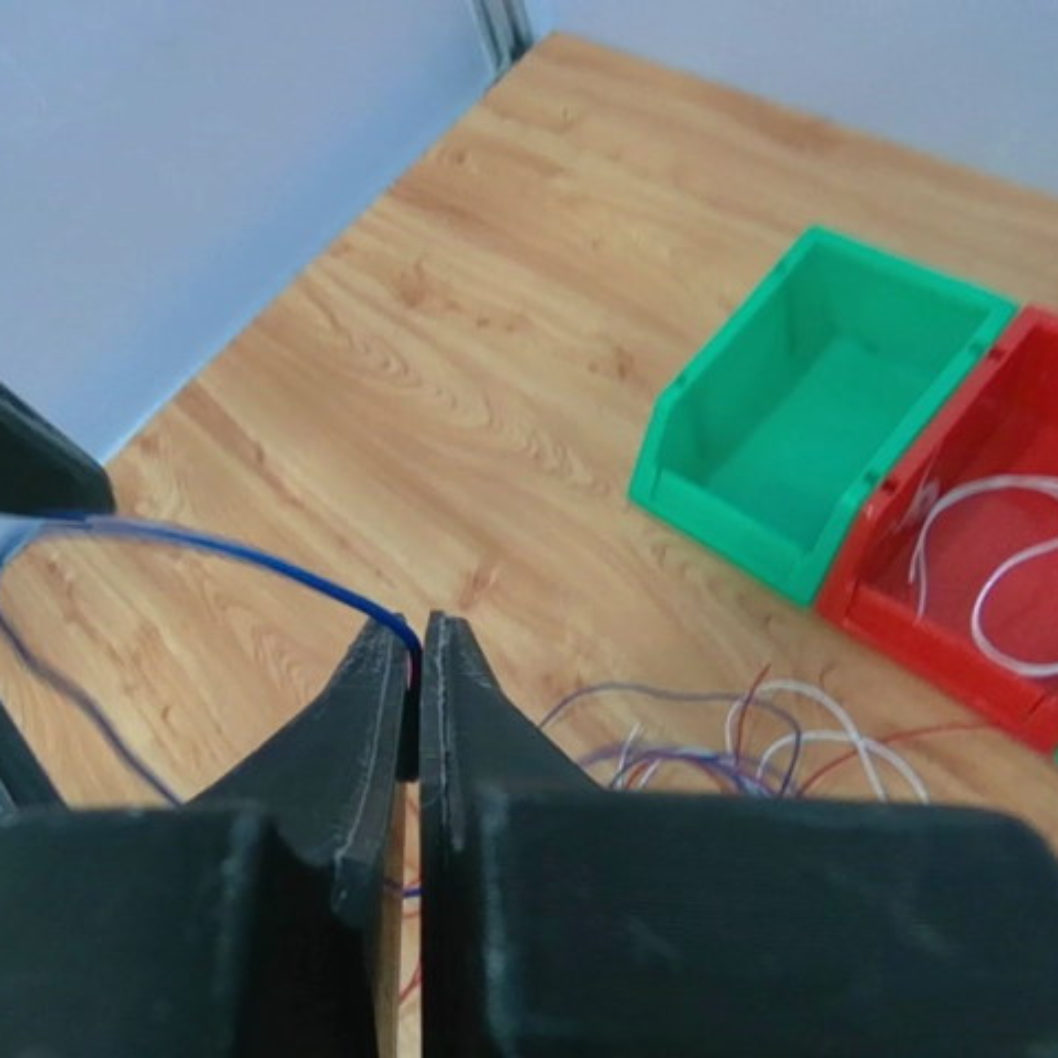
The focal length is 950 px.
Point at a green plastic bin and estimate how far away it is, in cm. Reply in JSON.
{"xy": [792, 413], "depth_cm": 57.1}
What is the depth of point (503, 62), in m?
0.861
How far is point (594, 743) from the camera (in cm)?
52.1
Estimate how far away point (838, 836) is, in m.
0.033
